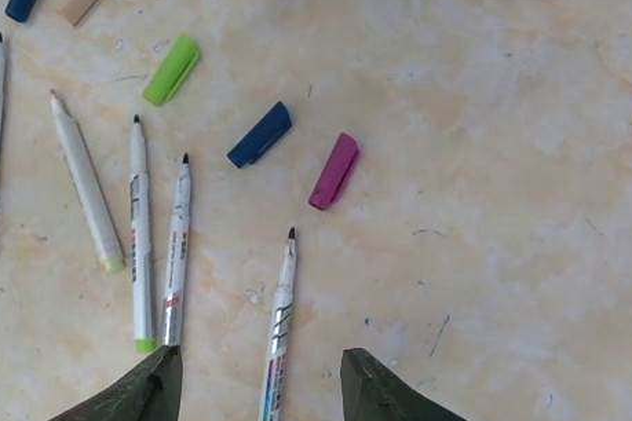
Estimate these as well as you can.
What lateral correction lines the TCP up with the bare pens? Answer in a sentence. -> With respect to the gripper tips, the lateral displacement of the bare pens is 7.0 cm left.
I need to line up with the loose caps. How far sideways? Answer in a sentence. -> The arm's lateral step to align the jaws with the loose caps is 0.6 cm left.
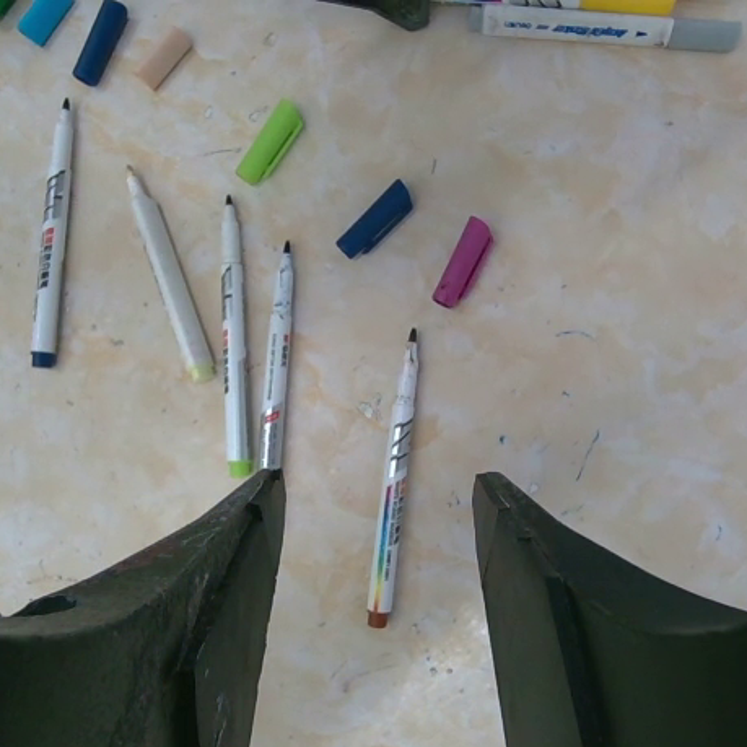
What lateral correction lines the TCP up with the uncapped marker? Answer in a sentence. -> With respect to the gripper tips, the lateral displacement of the uncapped marker is 0.3 cm right.
